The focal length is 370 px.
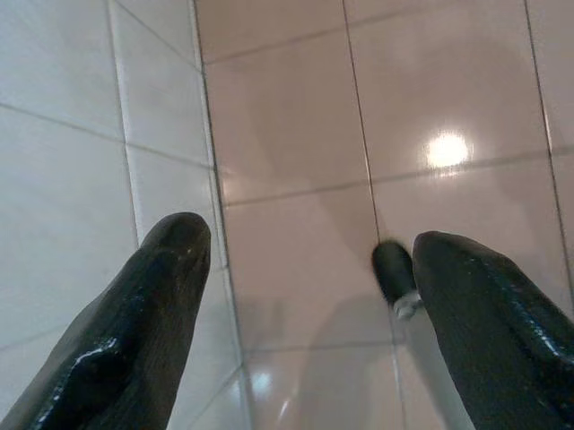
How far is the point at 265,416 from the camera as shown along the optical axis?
0.704 m

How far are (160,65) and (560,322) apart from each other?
61.7cm

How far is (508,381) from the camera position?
6.5 cm

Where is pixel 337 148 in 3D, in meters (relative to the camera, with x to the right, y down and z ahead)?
(0.081, -0.120, 0.664)

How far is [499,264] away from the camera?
0.239ft

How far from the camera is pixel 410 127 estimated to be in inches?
25.06

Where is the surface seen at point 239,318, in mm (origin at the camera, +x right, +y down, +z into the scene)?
(-106, 204, 713)

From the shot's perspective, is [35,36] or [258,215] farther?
[258,215]

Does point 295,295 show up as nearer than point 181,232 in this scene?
No

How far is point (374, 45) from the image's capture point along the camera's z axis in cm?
65.1

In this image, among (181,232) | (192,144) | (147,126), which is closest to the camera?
(181,232)

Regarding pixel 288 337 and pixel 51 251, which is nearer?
pixel 51 251

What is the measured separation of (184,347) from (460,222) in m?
0.620

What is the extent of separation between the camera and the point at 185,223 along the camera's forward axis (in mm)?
92

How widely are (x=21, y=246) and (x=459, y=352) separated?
35.1 centimetres

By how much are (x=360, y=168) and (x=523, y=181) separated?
26.4 centimetres

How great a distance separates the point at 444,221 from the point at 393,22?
36.3 centimetres

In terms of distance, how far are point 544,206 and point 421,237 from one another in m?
0.616

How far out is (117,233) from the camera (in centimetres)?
41.9

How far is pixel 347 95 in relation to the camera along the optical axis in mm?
661

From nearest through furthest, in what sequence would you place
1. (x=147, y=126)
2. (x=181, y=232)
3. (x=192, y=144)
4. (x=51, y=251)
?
(x=181, y=232) → (x=51, y=251) → (x=147, y=126) → (x=192, y=144)

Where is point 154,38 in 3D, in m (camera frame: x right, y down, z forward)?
(-0.215, -0.273, 0.561)

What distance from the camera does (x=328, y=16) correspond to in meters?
0.670
